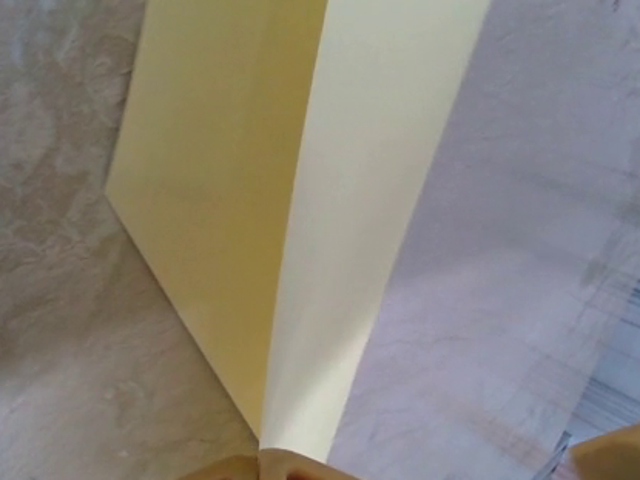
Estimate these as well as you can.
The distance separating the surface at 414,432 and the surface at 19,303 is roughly 8 inches.
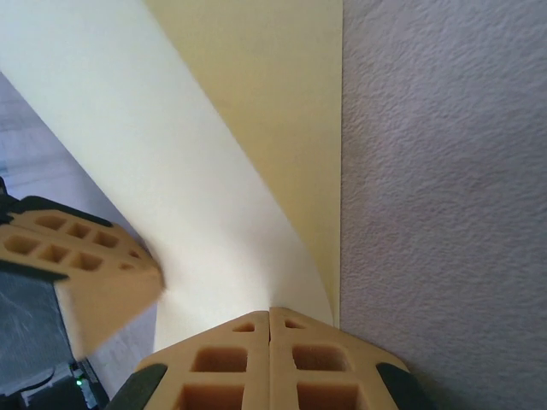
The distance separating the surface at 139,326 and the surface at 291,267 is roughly 6 inches.
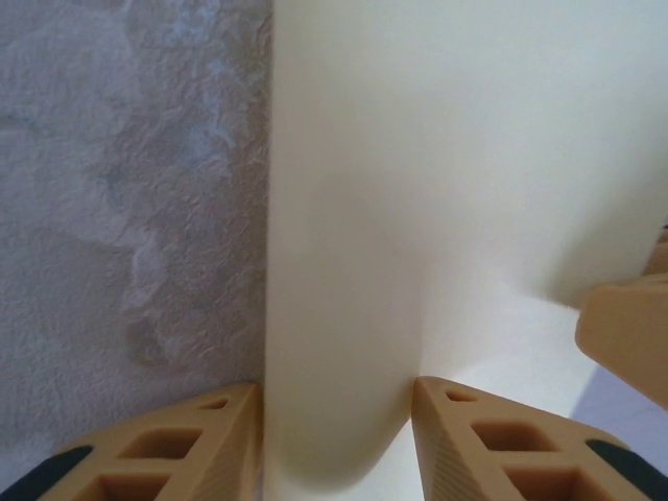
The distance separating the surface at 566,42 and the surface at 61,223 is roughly 4 inches.
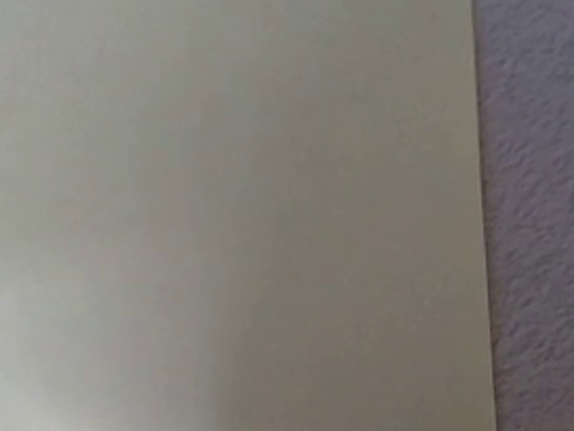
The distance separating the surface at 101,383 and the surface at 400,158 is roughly 2 inches.
